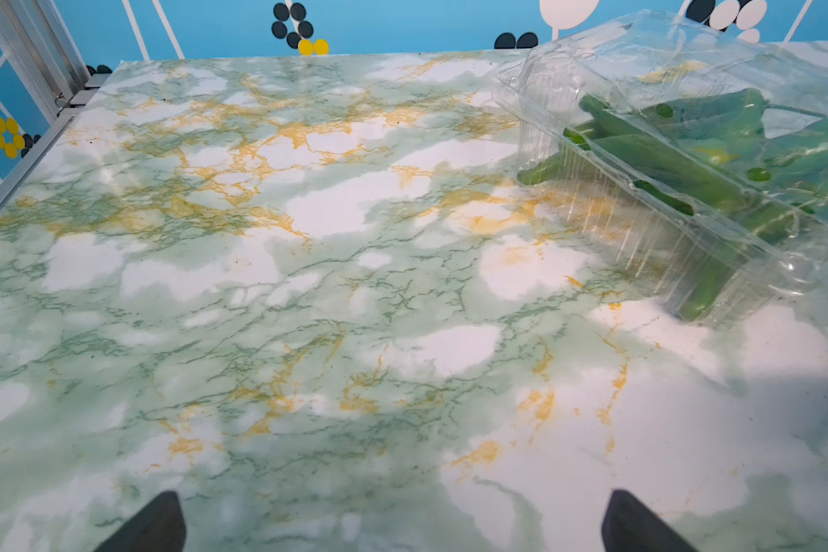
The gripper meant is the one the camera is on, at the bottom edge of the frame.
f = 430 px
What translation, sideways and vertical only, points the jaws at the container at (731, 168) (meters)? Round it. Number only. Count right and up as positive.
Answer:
+0.15, +0.04
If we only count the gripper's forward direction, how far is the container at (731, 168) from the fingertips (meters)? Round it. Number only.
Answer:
0.13
